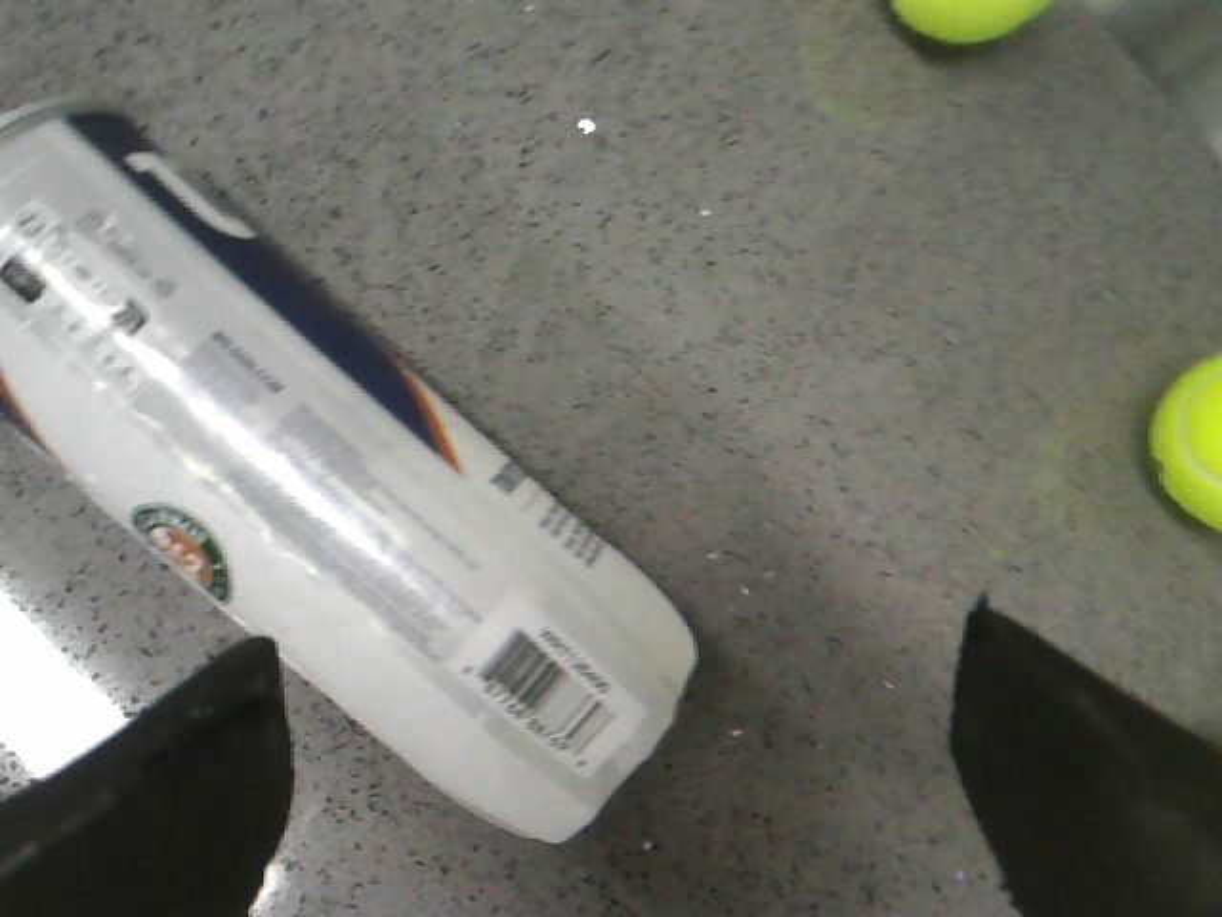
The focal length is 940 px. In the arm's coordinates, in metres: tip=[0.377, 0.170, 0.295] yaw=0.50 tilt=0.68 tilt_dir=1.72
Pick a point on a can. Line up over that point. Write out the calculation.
Can: pixel (264, 444)
Where the gripper would land: (506, 700)
Gap right in the image ≈ -0.056 m
Gap up in the image ≈ 0.056 m
Image right, in the arm's axes = (cos(yaw), sin(yaw)) = (cos(0.50), sin(0.50)) = (0.878, 0.479)
Image up, in the arm's axes = (-sin(yaw), cos(yaw)) = (-0.479, 0.878)
Move = gap right × image right + gap up × image up = -0.056 × (0.878, 0.479) + 0.056 × (-0.479, 0.878) = (-0.076, 0.022) m
Target = tip + move = (0.377, 0.170) + (-0.076, 0.022) = (0.301, 0.192) m
Distance to move = √((-0.076)² + 0.022²) = 0.079 m
Lined up to begin with (within 0.02 m)? 0.079 ≥ 0.02, so no
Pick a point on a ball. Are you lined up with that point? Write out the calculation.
Ball: pixel (1186, 430)
Where the gripper would land: (506, 700)
Gap right in the image ≈ 0.240 m
Gap up in the image ≈ 0.087 m
Image right, in the arm's axes = (cos(yaw), sin(yaw)) = (cos(0.50), sin(0.50)) = (0.878, 0.479)
Image up, in the arm's axes = (-sin(yaw), cos(yaw)) = (-0.479, 0.878)
Move = gap right × image right + gap up × image up = 0.240 × (0.878, 0.479) + 0.087 × (-0.479, 0.878) = (0.169, 0.191) m
Target = tip + move = (0.377, 0.170) + (0.169, 0.191) = (0.546, 0.361) m
Distance to move = √(0.169² + 0.191²) = 0.255 m
Lined up (within 0.02 m)? 0.255 ≥ 0.02, so no
